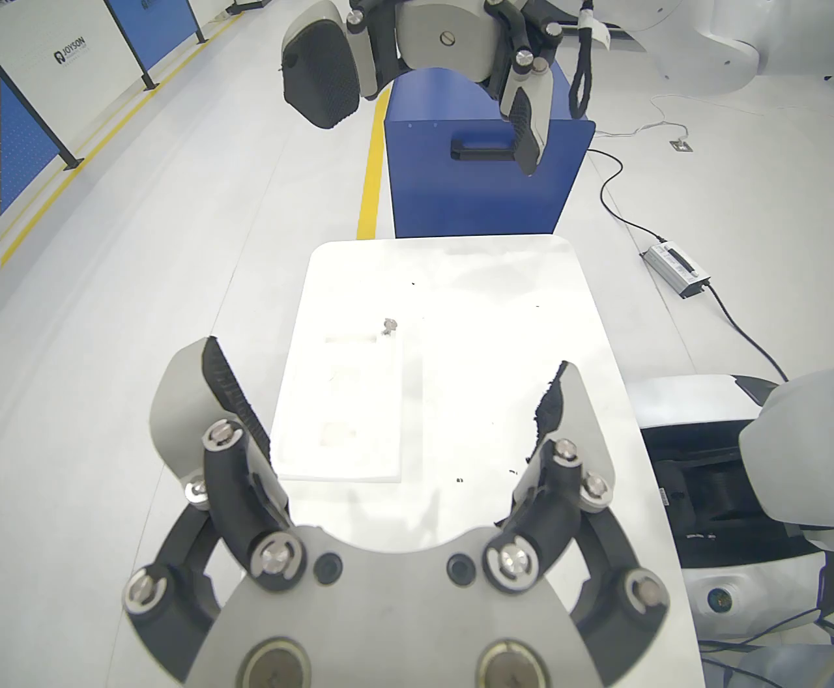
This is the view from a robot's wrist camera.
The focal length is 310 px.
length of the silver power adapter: 28.6 centimetres
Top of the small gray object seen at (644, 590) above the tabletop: 42.6 centimetres
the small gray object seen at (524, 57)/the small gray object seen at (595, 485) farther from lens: The small gray object seen at (524, 57)
